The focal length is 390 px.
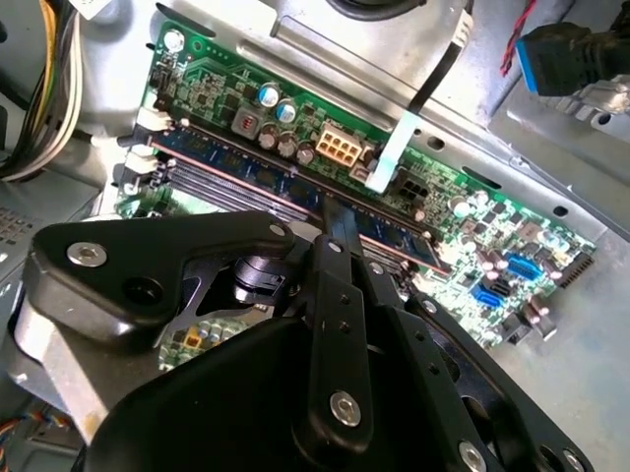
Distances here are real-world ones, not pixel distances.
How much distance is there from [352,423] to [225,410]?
2.0 centimetres

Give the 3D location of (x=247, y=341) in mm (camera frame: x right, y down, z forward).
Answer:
(-13, 21, 77)

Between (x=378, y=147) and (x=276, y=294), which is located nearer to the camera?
(x=276, y=294)

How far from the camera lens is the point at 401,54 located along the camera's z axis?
0.18 m

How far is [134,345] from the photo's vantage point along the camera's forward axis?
6.6 cm

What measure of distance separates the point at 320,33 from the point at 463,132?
0.277 feet

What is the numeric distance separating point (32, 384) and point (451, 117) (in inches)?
7.48

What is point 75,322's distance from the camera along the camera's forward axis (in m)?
0.07

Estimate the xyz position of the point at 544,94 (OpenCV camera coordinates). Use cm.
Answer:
(8.5, -5.2, 14.3)

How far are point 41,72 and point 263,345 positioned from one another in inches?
6.84

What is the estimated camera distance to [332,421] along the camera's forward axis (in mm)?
59

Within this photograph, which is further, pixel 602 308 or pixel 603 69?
pixel 602 308

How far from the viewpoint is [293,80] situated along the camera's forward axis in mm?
173

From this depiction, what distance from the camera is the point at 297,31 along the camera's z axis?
6.68 inches

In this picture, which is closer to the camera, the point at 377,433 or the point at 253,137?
the point at 377,433

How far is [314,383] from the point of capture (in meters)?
0.06

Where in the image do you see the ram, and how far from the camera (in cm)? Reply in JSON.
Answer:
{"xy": [236, 168], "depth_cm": 15.5}

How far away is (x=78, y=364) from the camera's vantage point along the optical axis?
0.201ft
